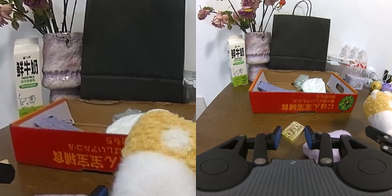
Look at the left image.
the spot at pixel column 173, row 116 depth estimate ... 14.3 cm
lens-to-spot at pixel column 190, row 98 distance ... 51.2 cm
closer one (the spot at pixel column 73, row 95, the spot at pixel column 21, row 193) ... The spot at pixel column 21, row 193
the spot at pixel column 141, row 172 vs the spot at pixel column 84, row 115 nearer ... The spot at pixel column 141, row 172
